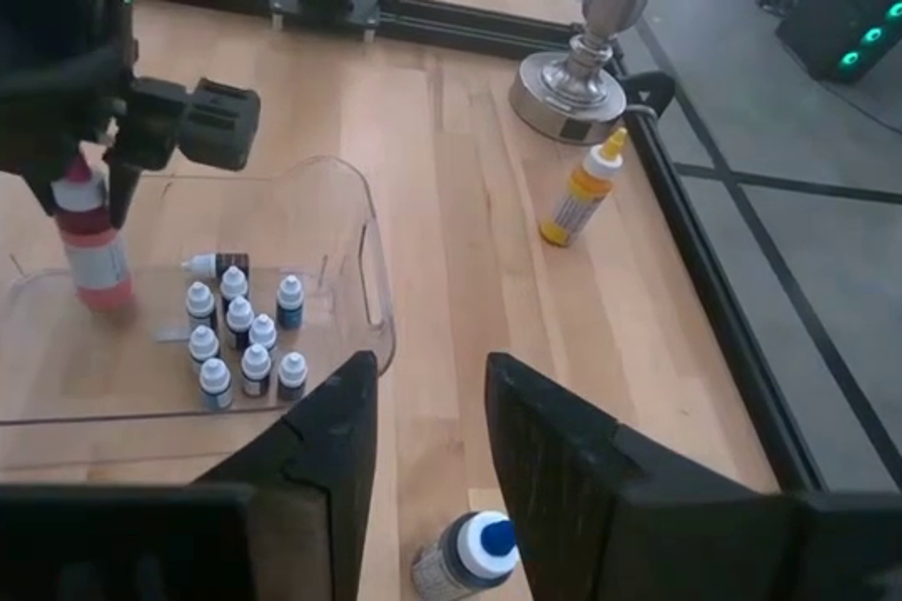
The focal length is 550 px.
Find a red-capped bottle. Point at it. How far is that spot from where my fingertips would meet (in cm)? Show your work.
Where the fingertips would meet: pixel (436, 394), depth ≈ 10.9 cm
Red-capped bottle: pixel (92, 241), depth ≈ 32.4 cm
Ahead = object depth - fingertip depth = 32.4 - 10.9 = 21.5 cm
Right of the fingertips ≈ -18.5 cm
Down from the fingertips ≈ -5.5 cm
Total distance = sqrt(ahead^2 + right^2 + down^2) = sqrt(21.5^2 + (-18.5)^2 + (-5.5)^2) = 28.9 cm
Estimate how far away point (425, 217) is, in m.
0.487
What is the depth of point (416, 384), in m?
0.388
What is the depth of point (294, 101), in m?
0.553
